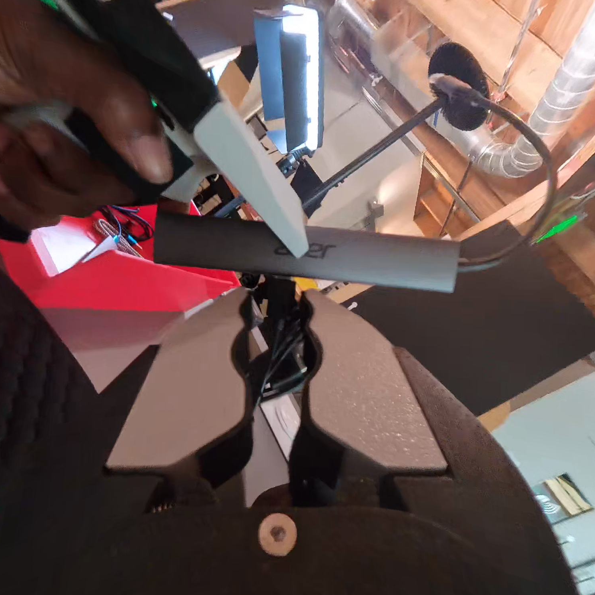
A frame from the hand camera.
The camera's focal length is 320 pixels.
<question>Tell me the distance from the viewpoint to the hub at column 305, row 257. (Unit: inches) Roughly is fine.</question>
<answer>Estimated at 5 in.</answer>
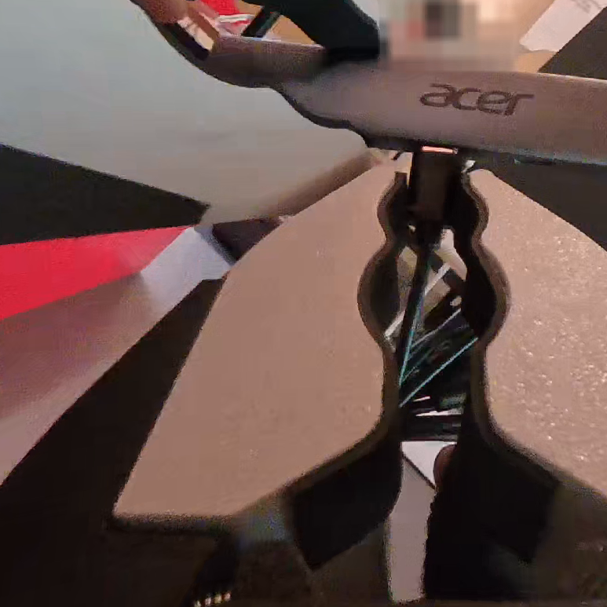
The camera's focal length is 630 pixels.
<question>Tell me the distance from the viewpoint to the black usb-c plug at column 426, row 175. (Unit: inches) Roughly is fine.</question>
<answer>Estimated at 5 in.</answer>
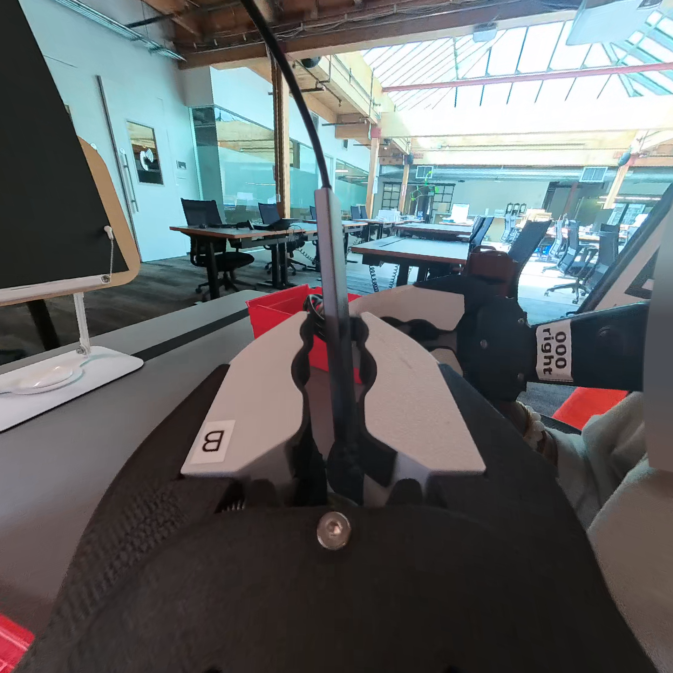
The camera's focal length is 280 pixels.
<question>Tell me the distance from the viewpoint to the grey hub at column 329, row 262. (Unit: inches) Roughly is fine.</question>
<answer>Estimated at 5 in.</answer>
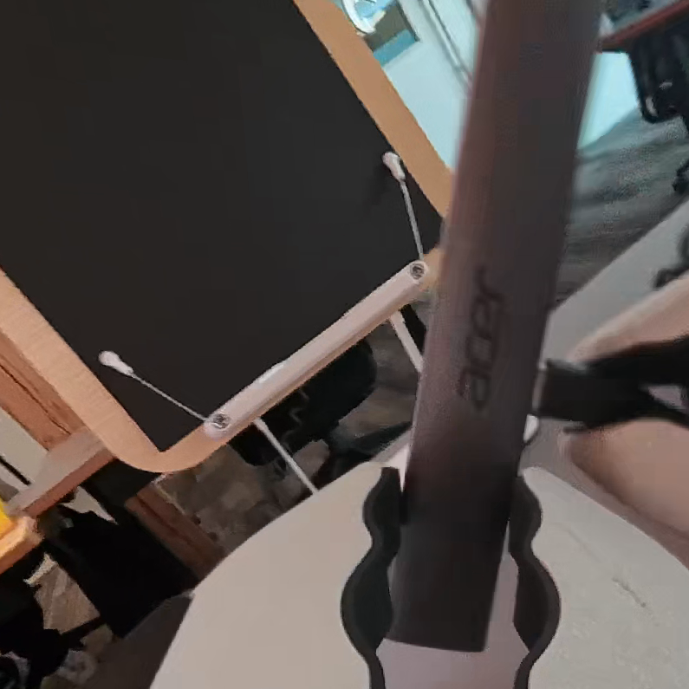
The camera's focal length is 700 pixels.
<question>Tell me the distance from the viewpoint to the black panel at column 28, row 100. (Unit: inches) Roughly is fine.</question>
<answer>Estimated at 23 in.</answer>
